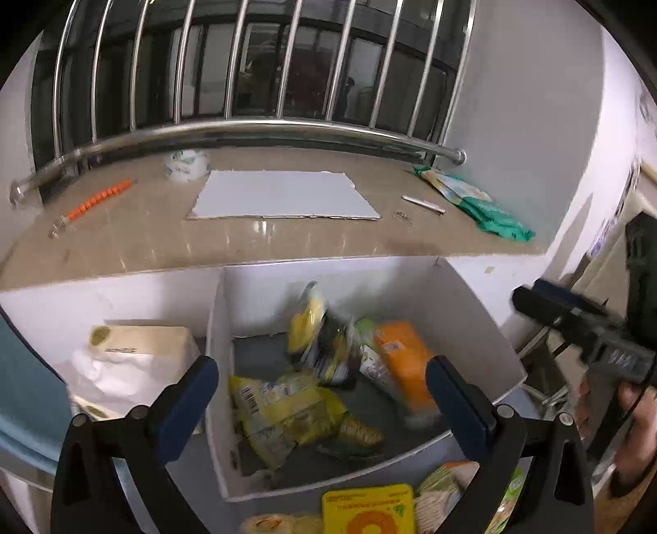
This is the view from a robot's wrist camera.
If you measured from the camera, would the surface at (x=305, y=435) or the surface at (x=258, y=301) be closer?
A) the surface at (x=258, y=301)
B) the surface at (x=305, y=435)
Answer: B)
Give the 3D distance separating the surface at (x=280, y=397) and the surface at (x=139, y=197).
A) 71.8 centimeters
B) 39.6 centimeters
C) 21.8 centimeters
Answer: B)
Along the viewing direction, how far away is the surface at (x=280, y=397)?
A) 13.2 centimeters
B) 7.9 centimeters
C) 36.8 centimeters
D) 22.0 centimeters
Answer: D)
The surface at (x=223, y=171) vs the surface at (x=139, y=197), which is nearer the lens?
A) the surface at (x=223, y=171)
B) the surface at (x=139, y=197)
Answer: B)
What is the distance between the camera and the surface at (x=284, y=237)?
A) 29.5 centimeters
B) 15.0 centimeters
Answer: A)
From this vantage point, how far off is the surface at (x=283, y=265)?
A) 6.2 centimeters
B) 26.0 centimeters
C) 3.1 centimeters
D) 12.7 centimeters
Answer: B)
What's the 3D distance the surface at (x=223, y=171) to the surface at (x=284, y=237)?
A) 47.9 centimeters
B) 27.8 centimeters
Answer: B)
